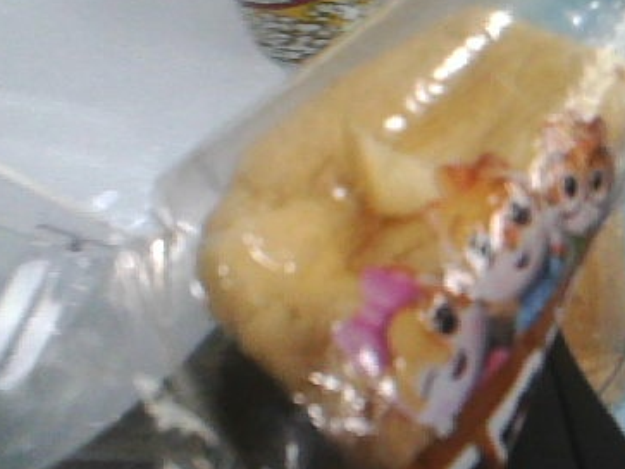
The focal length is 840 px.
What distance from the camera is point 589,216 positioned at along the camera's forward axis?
0.102 m

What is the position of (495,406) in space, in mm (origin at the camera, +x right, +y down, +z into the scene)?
(19, 18, 87)

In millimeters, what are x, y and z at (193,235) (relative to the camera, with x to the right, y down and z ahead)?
(-17, 0, 123)

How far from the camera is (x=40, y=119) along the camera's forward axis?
52.2 centimetres

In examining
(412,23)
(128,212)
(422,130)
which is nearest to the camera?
(422,130)

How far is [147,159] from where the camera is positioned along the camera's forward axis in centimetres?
50.1

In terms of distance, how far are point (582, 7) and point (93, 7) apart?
0.476 metres

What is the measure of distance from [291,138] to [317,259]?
2.4cm

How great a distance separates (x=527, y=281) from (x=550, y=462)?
0.064ft

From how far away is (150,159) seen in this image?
501 mm

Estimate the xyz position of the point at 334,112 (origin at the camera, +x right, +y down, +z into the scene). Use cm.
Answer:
(0.3, -1.6, 11.0)

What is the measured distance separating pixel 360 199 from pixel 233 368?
0.023 meters

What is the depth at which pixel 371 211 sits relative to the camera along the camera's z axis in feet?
0.312

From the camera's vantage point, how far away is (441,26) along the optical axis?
4.77 inches

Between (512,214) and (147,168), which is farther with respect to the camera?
(147,168)

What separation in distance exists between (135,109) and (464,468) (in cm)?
45.9

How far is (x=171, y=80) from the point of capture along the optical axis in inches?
20.43

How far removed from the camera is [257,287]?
0.305ft

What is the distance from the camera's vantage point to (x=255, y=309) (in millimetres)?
92

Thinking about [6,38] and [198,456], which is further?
[6,38]

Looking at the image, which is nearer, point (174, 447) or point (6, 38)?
point (174, 447)

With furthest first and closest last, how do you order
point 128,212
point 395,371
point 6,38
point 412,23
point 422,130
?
1. point 6,38
2. point 128,212
3. point 412,23
4. point 422,130
5. point 395,371
